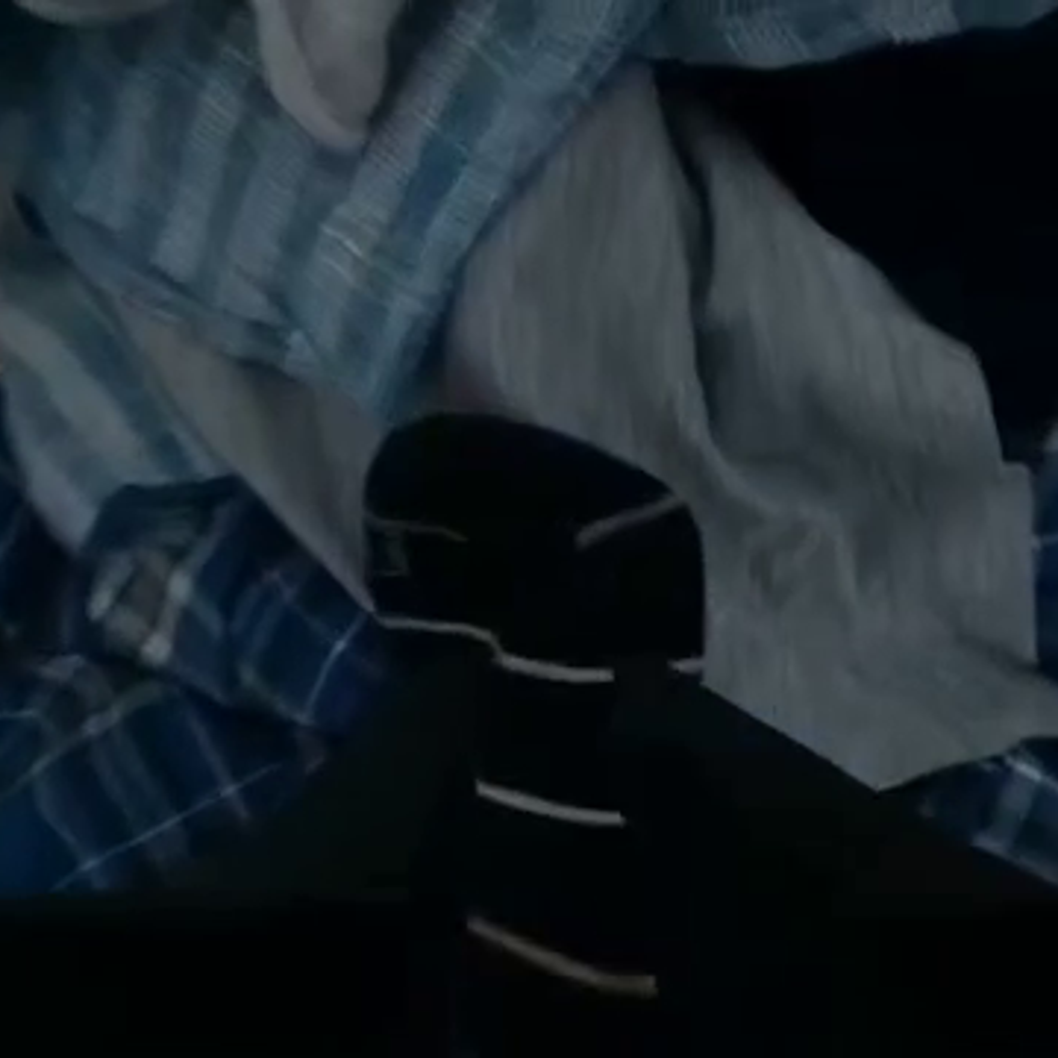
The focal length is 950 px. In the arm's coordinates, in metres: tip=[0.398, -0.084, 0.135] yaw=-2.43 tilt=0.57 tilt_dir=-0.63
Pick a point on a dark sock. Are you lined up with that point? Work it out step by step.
Dark sock: pixel (527, 636)
Spot straight below the gripper: (551, 701)
Gap right in the picture ≈ -0.003 m
Gap up in the picture ≈ 0.008 m
Picture right, in the arm's axes = (cos(yaw), sin(yaw)) = (cos(-2.43), sin(-2.43)) = (-0.757, -0.653)
Picture up, in the arm's axes = (-sin(yaw), cos(yaw)) = (0.653, -0.757)
Move = gap right × picture right + gap up × picture up = -0.003 × (-0.757, -0.653) + 0.008 × (0.653, -0.757) = (0.007, -0.004) m
Goal = tip + move = (0.398, -0.084) + (0.007, -0.004) = (0.405, -0.088) m
Distance to move = √(0.007² + (-0.004)²) = 0.008 m
Lined up (within 0.02 m)? 0.008 < 0.02, so yes
